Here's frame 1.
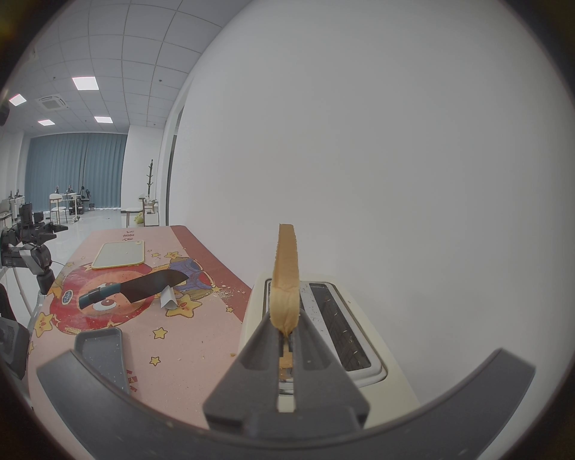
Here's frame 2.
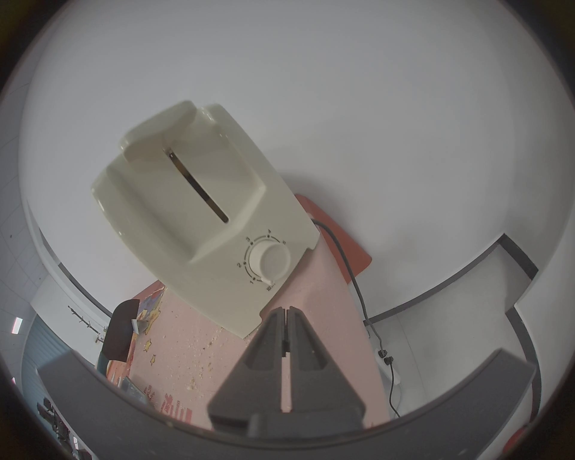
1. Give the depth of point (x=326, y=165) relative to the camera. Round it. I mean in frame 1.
~0.26 m
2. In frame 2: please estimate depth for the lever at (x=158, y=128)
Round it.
~0.07 m
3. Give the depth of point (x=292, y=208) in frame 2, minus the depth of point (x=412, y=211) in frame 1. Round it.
-0.04 m
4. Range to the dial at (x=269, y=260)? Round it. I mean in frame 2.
~0.11 m
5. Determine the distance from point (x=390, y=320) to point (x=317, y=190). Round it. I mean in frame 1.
~0.25 m
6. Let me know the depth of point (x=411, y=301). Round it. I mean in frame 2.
~0.57 m
